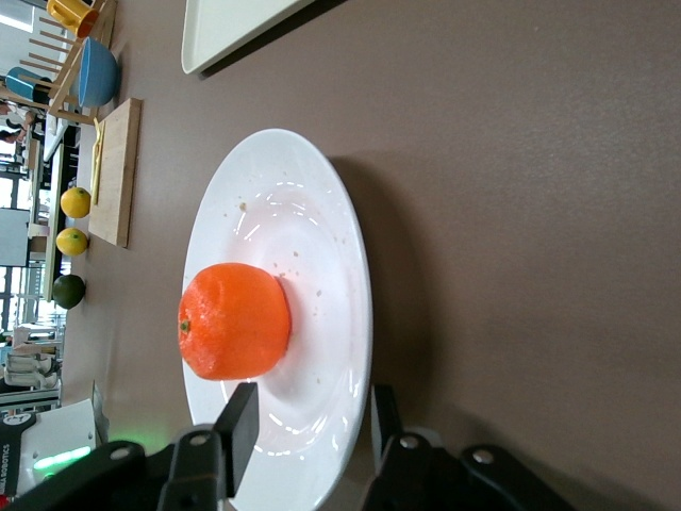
depth from camera for the small reddish-orange fruit seen at [235, 322]
Reply in plain English.

Depth: 9.0 inches.

How distant is the round white plate seen at [320, 266] from the small reddish-orange fruit seen at [235, 322]? Reply in plain English.

approx 2.2 inches

Which sits closer to the camera, the round white plate seen at [320, 266] or the point at [308, 62], in this frame? Reply in plain English.

The nearer one is the round white plate seen at [320, 266].

Who's farther from the camera here, the point at [81, 112] or the point at [334, 91]? Reply in plain English.

It's the point at [81, 112].

In terms of depth, which comes first from the camera: the point at [136, 141] or the point at [282, 388]? Reply in plain English.

The point at [282, 388] is nearer.

Depth reading at the point at [134, 418]? Reply in plain English.

22.3 inches, roughly.

